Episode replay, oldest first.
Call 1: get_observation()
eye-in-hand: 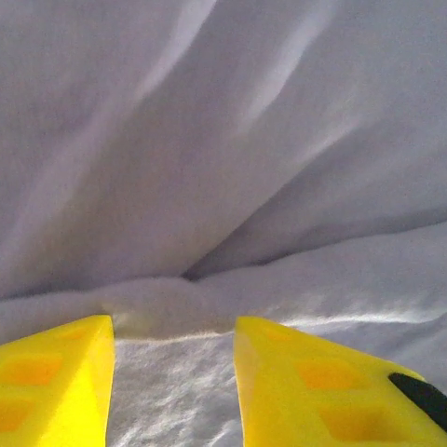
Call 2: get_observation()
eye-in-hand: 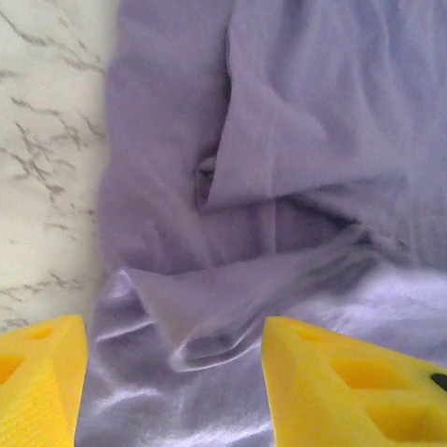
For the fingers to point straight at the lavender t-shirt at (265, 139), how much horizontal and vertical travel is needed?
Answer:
Approximately 3.7 cm right and 2.8 cm up.
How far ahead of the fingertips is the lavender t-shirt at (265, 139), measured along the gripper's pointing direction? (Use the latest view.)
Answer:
Looks like 8.0 cm.
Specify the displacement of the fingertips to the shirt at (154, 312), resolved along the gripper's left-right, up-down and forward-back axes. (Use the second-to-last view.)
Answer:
Move 0.5 cm left, 0.1 cm up and 0.7 cm forward.
